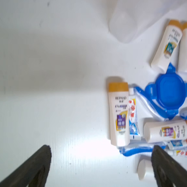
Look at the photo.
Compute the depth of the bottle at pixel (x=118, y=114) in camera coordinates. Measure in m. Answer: 0.218 m
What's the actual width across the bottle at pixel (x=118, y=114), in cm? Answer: 4.0 cm
